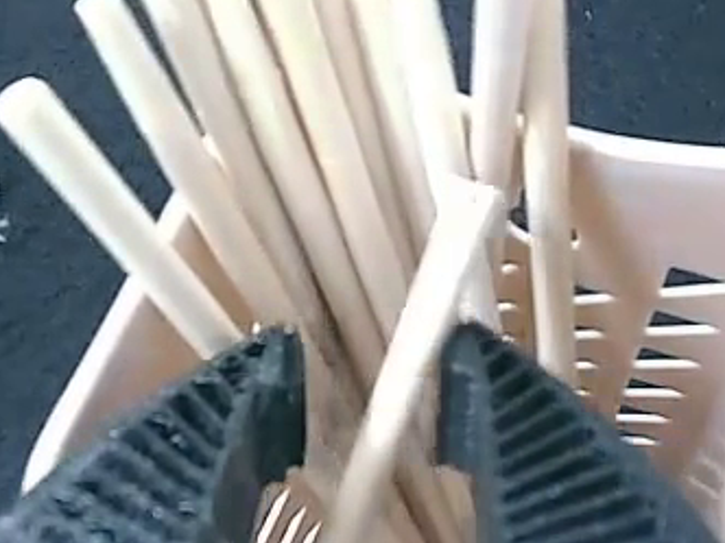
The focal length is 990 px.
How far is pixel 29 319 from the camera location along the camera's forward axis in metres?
0.290

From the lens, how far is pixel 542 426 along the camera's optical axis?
0.108 metres

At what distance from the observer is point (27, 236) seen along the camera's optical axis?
29.8 cm

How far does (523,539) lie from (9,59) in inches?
11.00

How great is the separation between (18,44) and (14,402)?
0.120 meters

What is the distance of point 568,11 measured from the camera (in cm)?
29.7

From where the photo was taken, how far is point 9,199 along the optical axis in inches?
11.96

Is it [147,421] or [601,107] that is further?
[601,107]

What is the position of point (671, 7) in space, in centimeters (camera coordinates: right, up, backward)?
(9.2, 7.9, -29.2)

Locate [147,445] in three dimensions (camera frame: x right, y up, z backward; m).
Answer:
(-0.023, -0.018, -0.106)

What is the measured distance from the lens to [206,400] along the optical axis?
0.115 meters

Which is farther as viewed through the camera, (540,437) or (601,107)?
(601,107)

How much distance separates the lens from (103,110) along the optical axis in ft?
1.015

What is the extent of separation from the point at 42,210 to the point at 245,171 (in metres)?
0.191

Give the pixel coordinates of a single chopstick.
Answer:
[405, 402]

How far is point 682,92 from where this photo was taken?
0.282m
